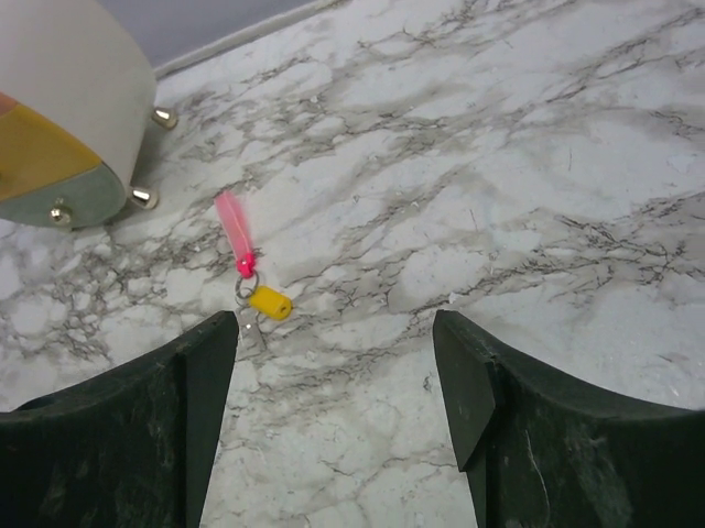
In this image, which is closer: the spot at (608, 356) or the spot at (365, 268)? the spot at (608, 356)
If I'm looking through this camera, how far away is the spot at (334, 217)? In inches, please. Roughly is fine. 16 inches
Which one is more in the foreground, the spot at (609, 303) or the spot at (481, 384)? the spot at (481, 384)
